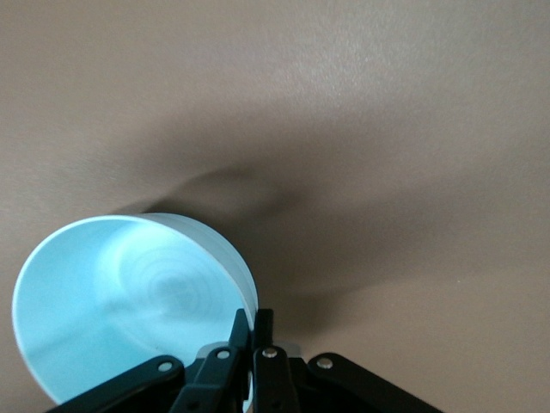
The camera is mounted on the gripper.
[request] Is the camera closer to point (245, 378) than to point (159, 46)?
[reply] yes
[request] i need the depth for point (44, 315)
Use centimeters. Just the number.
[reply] 15.2
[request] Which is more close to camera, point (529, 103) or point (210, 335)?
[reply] point (529, 103)
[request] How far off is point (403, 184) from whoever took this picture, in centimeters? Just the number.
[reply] 16.8
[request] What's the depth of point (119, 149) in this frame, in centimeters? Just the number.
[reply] 17.3
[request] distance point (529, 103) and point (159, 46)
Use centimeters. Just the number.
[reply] 17.8
